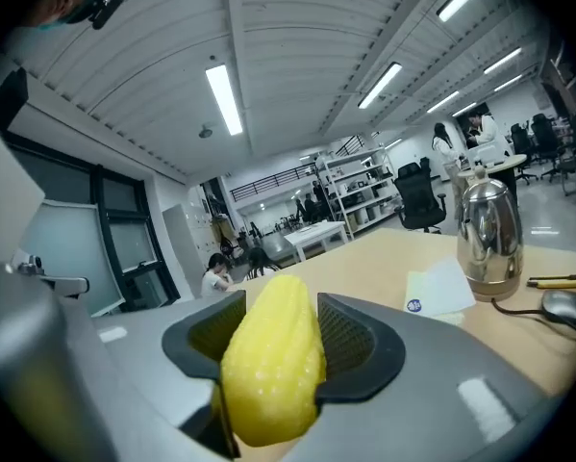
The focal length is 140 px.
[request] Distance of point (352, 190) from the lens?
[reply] 3.15 m
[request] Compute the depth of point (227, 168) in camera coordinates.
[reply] 3.16 m
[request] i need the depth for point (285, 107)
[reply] 2.06 m
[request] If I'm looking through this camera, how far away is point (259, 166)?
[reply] 4.49 m
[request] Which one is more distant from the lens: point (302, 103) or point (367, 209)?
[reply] point (367, 209)
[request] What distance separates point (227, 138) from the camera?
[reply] 2.34 m
